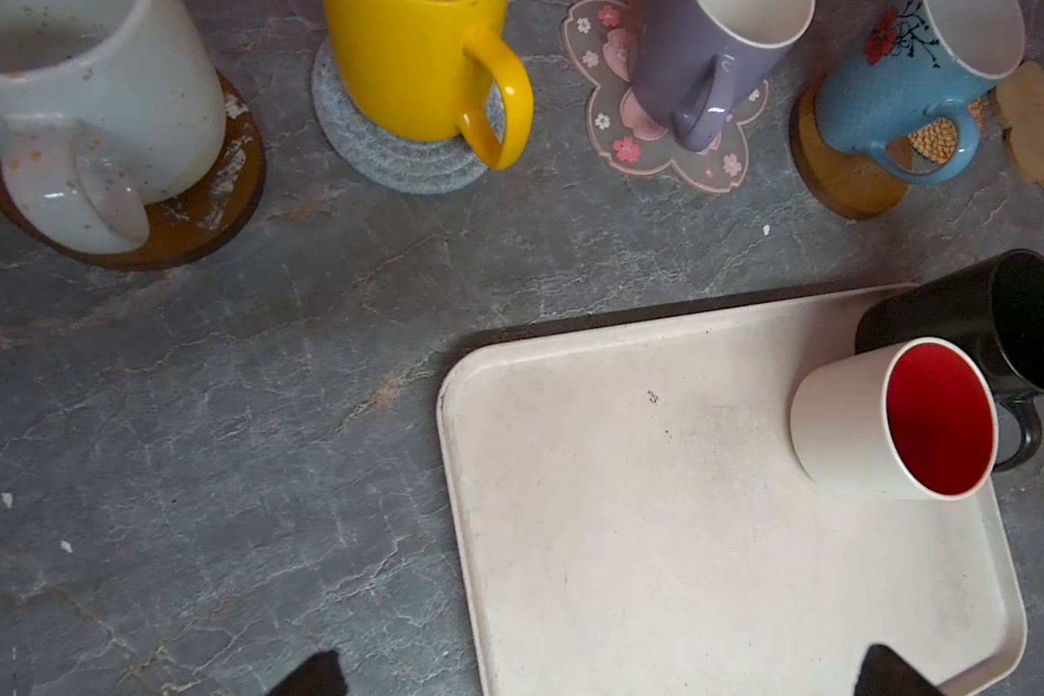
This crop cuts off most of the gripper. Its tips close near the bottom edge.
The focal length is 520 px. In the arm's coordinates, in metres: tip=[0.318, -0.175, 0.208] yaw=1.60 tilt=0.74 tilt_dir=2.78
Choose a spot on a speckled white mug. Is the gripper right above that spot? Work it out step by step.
Speckled white mug: pixel (24, 23)
Where the gripper would land: (479, 558)
Error right in the picture ≈ -0.201 m
Error up in the picture ≈ 0.212 m
Picture right, in the arm's axes = (cos(yaw), sin(yaw)) = (cos(1.60), sin(1.60)) = (-0.029, 1.000)
Picture up, in the arm's axes = (-sin(yaw), cos(yaw)) = (-1.000, -0.029)
Move = error right × picture right + error up × picture up = -0.201 × (-0.029, 1.000) + 0.212 × (-1.000, -0.029) = (-0.206, -0.207) m
New position = tip + move = (0.318, -0.175) + (-0.206, -0.207) = (0.112, -0.382) m
Length of the move = √((-0.206)² + (-0.207)²) = 0.292 m
Lined up (within 0.02 m)? 0.292 ≥ 0.02, so no
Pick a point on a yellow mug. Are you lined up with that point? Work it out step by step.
Yellow mug: pixel (406, 46)
Where the gripper would land: (479, 558)
Error right in the picture ≈ -0.049 m
Error up in the picture ≈ 0.206 m
Picture right, in the arm's axes = (cos(yaw), sin(yaw)) = (cos(1.60), sin(1.60)) = (-0.029, 1.000)
Picture up, in the arm's axes = (-sin(yaw), cos(yaw)) = (-1.000, -0.029)
Move = error right × picture right + error up × picture up = -0.049 × (-0.029, 1.000) + 0.206 × (-1.000, -0.029) = (-0.205, -0.055) m
New position = tip + move = (0.318, -0.175) + (-0.205, -0.055) = (0.113, -0.230) m
Length of the move = √((-0.205)² + (-0.055)²) = 0.212 m
Lined up (within 0.02 m)? 0.212 ≥ 0.02, so no
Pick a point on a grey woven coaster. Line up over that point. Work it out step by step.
Grey woven coaster: pixel (396, 162)
Where the gripper would land: (479, 558)
Error right in the picture ≈ -0.055 m
Error up in the picture ≈ 0.200 m
Picture right, in the arm's axes = (cos(yaw), sin(yaw)) = (cos(1.60), sin(1.60)) = (-0.029, 1.000)
Picture up, in the arm's axes = (-sin(yaw), cos(yaw)) = (-1.000, -0.029)
Move = error right × picture right + error up × picture up = -0.055 × (-0.029, 1.000) + 0.200 × (-1.000, -0.029) = (-0.198, -0.061) m
New position = tip + move = (0.318, -0.175) + (-0.198, -0.061) = (0.120, -0.236) m
Length of the move = √((-0.198)² + (-0.061)²) = 0.207 m
Lined up before the move (within 0.02 m)? 0.207 ≥ 0.02, so no
